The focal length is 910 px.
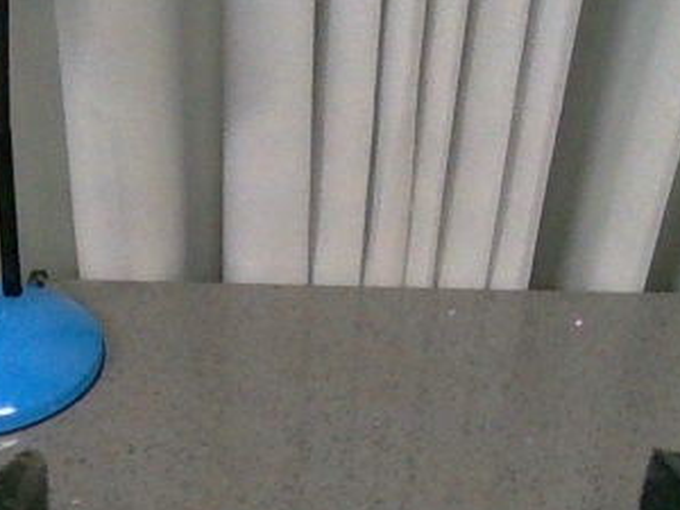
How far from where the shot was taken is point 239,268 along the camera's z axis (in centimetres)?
62.7

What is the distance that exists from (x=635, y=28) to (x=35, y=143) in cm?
38.4

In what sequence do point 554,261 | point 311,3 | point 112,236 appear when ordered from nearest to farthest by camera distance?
point 311,3, point 112,236, point 554,261

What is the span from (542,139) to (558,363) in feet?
0.46

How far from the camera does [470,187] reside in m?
0.59

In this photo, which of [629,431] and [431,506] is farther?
[629,431]

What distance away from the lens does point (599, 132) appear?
60.8 centimetres

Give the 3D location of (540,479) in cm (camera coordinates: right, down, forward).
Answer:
(10.2, 11.6, 47.3)

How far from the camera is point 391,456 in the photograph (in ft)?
1.57

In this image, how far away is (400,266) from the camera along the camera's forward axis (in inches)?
24.65

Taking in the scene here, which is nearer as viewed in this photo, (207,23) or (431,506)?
(431,506)

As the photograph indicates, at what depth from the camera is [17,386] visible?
1.574 ft

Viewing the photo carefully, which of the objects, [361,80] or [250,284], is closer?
[361,80]

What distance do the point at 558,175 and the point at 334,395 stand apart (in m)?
0.23

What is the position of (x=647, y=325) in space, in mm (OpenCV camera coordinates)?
(200, 46, 609)

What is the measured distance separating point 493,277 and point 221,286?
0.618 feet

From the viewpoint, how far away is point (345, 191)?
0.59m

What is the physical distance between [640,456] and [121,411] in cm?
28.2

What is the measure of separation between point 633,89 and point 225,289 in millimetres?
292

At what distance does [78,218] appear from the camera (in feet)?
1.97

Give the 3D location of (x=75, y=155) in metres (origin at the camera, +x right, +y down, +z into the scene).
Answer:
(-0.172, -0.065, 0.576)

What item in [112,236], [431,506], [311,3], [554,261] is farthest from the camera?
[554,261]

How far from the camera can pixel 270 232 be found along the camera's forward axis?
0.60 metres
